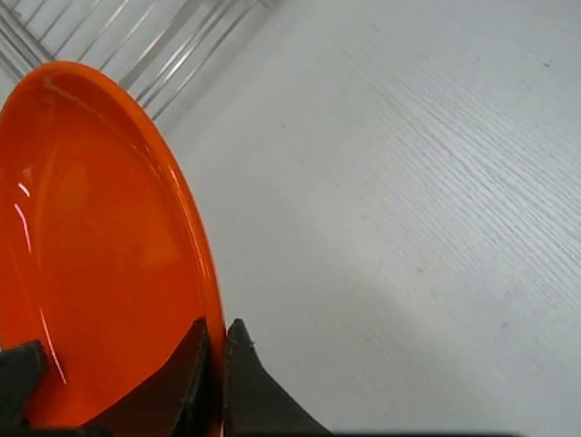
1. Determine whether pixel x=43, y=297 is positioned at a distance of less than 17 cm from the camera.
nope
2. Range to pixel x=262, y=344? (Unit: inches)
19.3 in
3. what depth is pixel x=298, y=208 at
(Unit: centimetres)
50.7 cm
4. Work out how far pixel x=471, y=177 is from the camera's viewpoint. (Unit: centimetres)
47.1 cm
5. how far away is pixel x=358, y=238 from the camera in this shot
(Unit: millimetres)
487 mm
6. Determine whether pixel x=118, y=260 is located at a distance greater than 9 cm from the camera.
yep
